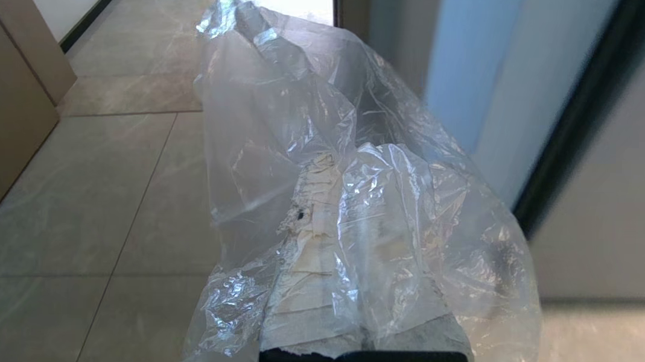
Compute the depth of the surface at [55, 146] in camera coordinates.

I'd estimate 1207 millimeters.

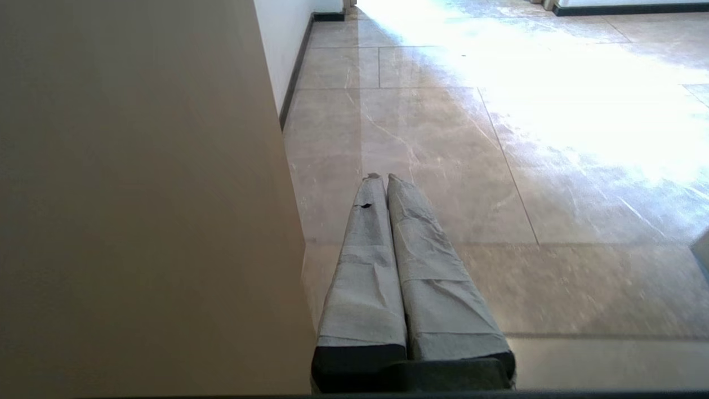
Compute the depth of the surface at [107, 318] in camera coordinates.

I'd estimate 176 millimeters.

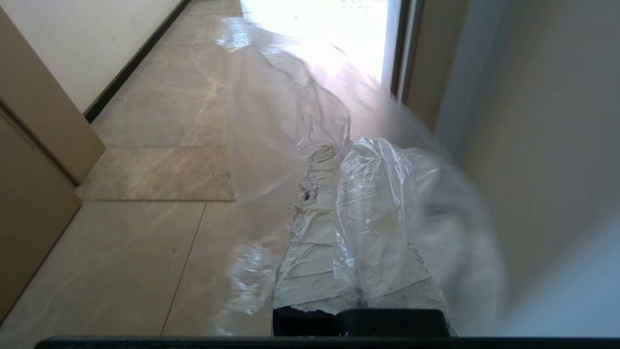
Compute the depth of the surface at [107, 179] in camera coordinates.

I'd estimate 1094 millimeters.

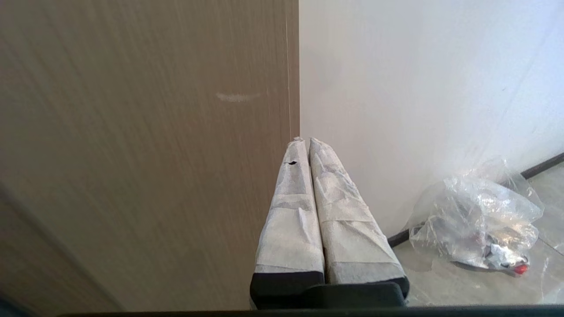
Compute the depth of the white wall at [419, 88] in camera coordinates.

I'd estimate 527 millimeters.

